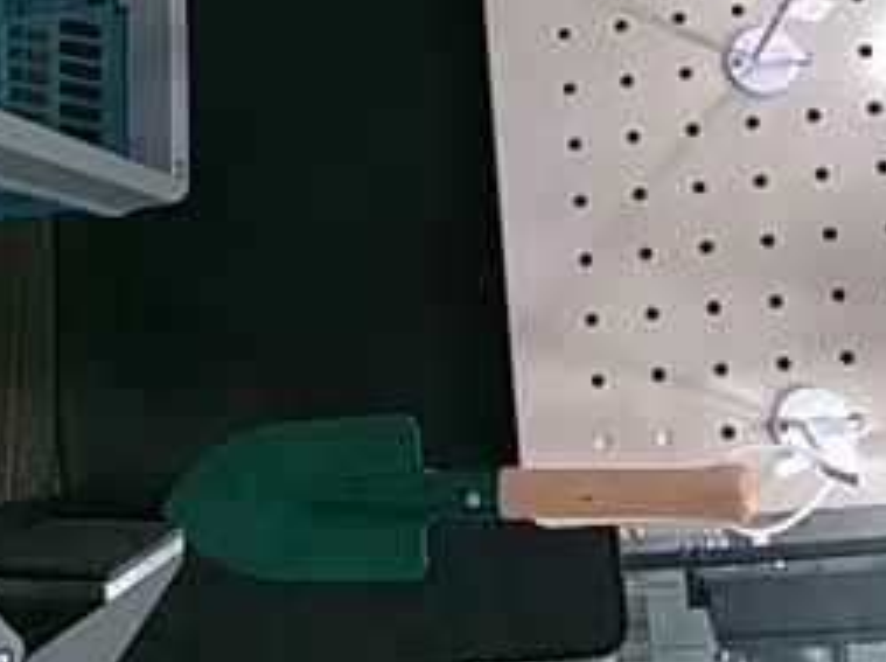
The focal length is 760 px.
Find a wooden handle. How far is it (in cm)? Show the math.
Pixel: (712, 492)
Opposite edges: (502, 495), (754, 495)
Apparent size = 754 − 502 = 252 px
Actual size ≈ 8.7 cm
Distance from the camera = focal length × actual size ÷ apparent size = 760 × 8.7 ÷ 252 = 26.2 cm
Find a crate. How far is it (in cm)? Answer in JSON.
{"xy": [47, 64], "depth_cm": 31.1}
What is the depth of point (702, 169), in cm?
36.5
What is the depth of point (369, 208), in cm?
40.3
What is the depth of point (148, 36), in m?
0.293
